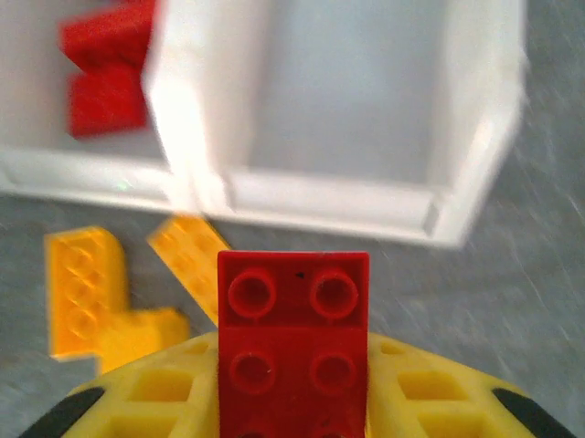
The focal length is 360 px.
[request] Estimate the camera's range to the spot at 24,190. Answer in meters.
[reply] 0.186
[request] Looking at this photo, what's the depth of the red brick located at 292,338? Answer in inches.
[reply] 2.8
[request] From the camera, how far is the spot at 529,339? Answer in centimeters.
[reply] 17.5
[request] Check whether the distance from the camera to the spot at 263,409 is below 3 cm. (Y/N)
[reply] N
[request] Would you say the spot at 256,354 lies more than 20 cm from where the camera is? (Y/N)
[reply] N
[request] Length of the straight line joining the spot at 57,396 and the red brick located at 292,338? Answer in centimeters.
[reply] 20.3
